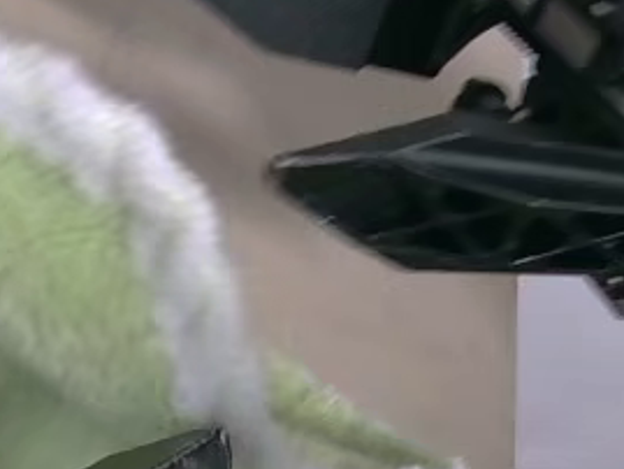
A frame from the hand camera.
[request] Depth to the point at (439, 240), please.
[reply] about 14.9 centimetres
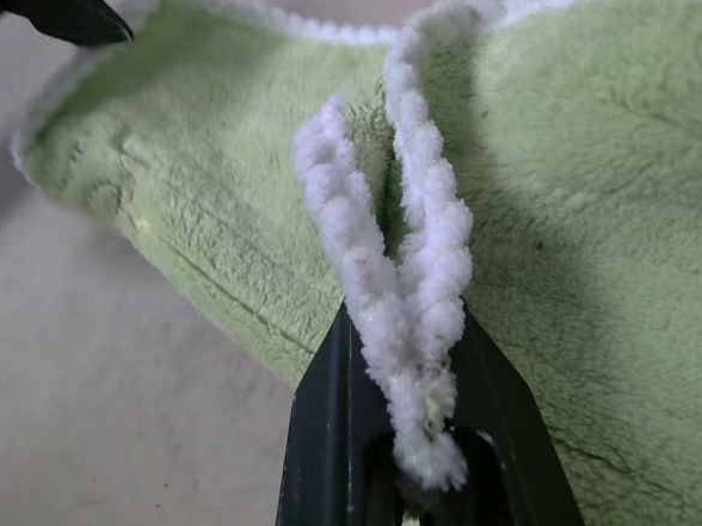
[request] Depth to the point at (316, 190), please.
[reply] about 8.0 centimetres
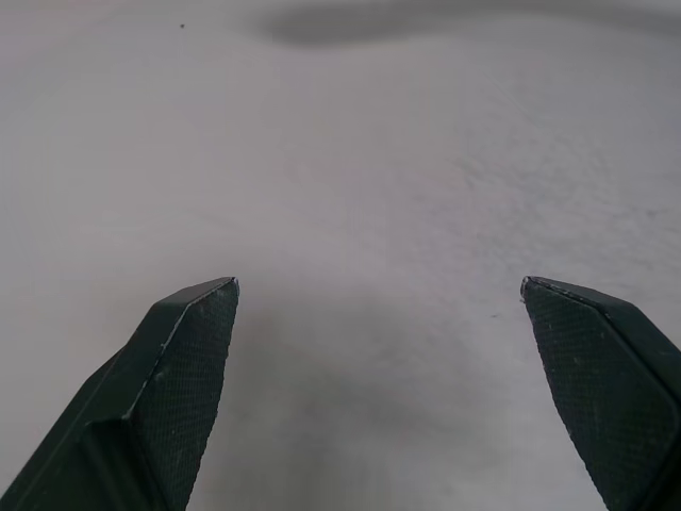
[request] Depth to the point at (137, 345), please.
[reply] about 6.5 centimetres
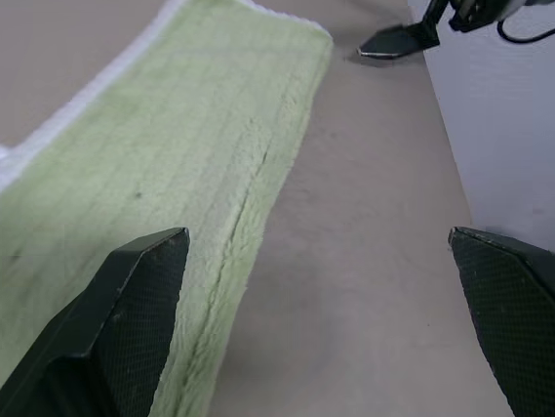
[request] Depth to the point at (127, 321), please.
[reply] about 6.6 centimetres
